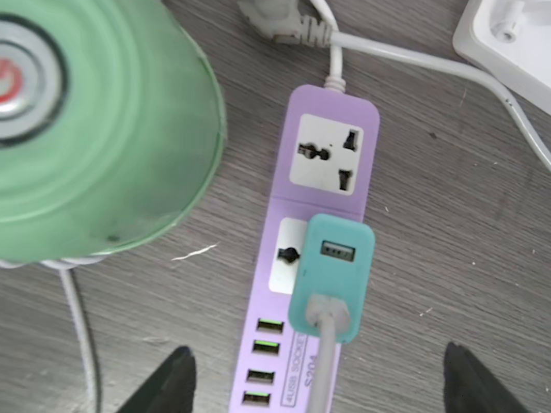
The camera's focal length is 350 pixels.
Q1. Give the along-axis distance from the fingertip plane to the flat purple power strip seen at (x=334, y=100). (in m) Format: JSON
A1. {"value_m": 0.104}

